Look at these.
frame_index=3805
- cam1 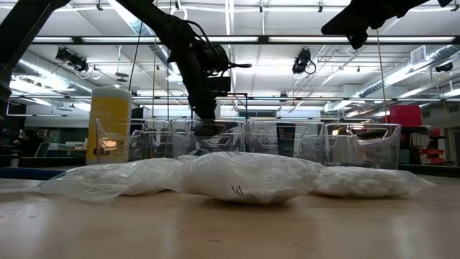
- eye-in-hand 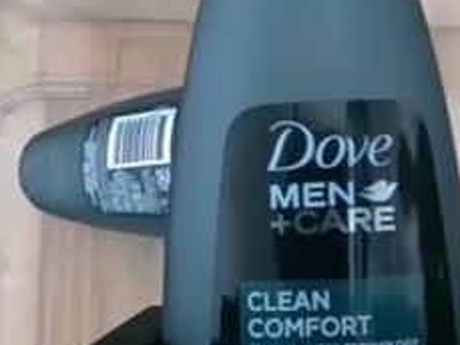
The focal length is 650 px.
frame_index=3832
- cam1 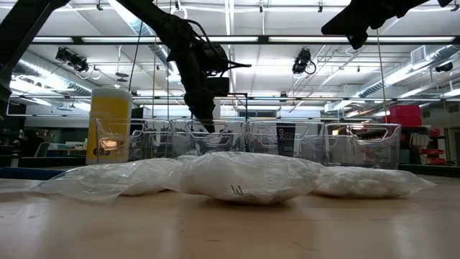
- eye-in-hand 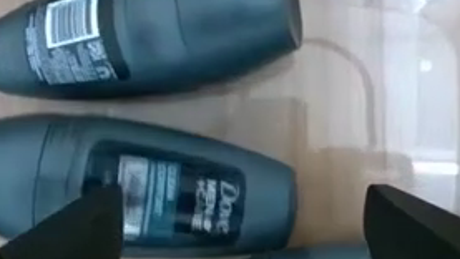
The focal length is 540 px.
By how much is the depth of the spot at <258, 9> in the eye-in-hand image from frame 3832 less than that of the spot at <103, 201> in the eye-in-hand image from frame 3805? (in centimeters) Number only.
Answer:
3.1
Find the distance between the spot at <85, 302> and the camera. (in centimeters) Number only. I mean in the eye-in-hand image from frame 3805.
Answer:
21.1
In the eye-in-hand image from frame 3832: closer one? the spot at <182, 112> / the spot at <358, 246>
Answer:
spot at <358, 246>
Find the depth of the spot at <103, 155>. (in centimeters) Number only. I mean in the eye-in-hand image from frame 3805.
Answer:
18.5
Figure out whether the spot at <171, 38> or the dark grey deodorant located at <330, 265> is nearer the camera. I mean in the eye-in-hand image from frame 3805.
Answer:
dark grey deodorant located at <330, 265>
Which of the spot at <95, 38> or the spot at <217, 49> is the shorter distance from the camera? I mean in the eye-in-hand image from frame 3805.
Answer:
spot at <217, 49>
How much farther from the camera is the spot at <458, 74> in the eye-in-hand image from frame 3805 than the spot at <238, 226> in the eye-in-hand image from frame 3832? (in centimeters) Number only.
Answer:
3.1
